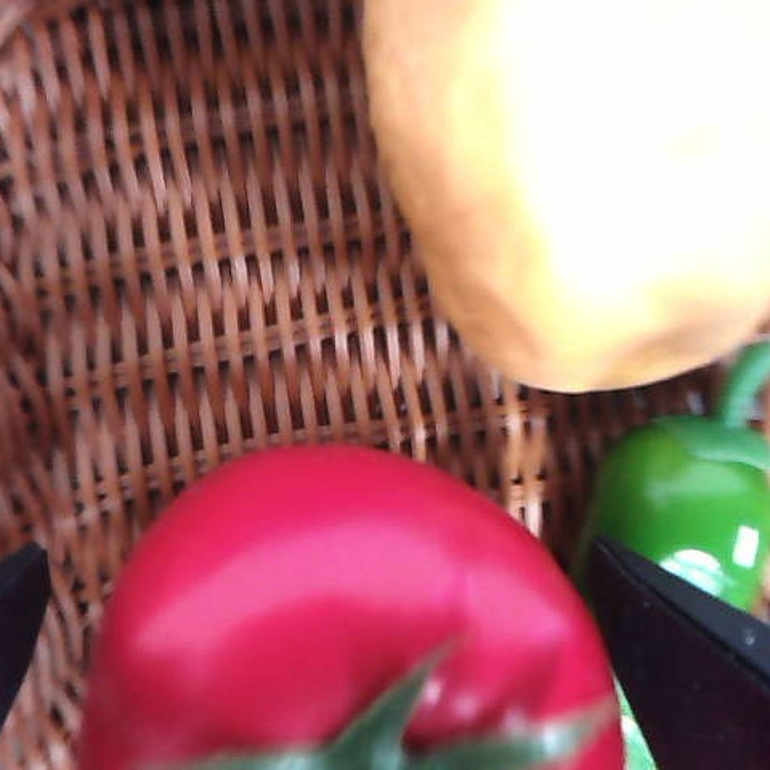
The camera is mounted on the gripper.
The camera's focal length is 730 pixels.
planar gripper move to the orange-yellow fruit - Right: 1.4 in and up: 2.5 in.
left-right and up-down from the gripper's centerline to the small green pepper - Right: 2.4 in and up: 0.3 in.
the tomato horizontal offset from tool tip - Right: 0.1 in.
